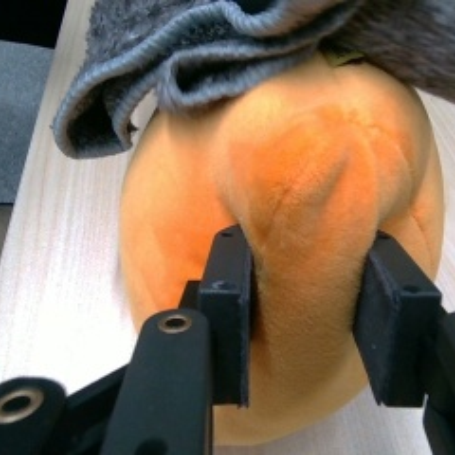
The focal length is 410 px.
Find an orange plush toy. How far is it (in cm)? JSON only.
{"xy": [302, 162], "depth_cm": 8.0}
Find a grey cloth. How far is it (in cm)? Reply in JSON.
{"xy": [194, 50], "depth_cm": 8.8}
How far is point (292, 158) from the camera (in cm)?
8.0
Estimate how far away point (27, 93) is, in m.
1.311
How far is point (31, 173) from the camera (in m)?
0.224
